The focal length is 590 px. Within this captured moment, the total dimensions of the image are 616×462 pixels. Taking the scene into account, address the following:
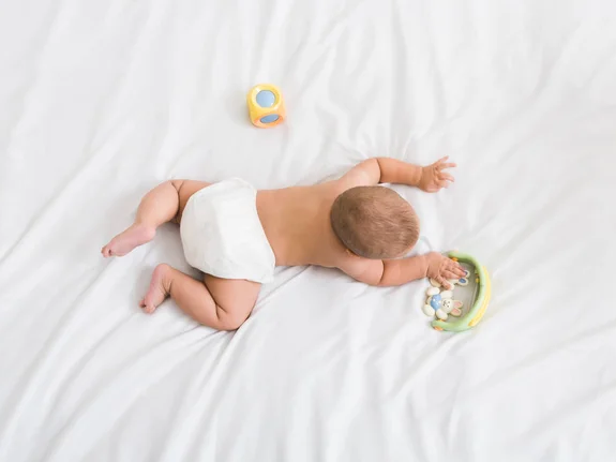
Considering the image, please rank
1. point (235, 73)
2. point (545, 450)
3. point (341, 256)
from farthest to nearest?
point (235, 73) → point (341, 256) → point (545, 450)

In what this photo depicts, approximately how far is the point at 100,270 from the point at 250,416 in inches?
17.1

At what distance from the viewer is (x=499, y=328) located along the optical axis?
114 cm

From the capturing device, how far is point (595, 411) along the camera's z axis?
3.35 feet

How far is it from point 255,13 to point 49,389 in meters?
0.99

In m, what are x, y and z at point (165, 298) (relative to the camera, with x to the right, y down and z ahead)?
(-0.29, 0.14, 1.21)

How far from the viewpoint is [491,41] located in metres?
1.42

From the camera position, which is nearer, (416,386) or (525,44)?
(416,386)

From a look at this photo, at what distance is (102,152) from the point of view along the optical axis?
131 cm

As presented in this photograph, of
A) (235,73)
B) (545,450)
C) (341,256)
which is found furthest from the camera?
(235,73)

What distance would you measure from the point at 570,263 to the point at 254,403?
2.22 ft

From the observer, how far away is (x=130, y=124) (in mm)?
1351

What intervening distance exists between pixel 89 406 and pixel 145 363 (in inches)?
4.8

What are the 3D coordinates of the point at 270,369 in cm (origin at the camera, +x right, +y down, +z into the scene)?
(-7, 26, 111)

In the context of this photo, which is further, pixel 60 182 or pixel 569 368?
pixel 60 182

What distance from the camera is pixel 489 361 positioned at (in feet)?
3.61

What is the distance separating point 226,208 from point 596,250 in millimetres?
742

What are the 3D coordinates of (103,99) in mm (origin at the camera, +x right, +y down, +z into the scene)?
(-478, -308, 1371)

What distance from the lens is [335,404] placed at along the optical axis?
3.49 feet

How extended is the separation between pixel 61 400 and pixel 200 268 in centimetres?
35

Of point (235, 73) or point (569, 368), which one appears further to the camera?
point (235, 73)

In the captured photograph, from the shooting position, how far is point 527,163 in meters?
1.29

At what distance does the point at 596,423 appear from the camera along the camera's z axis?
101cm
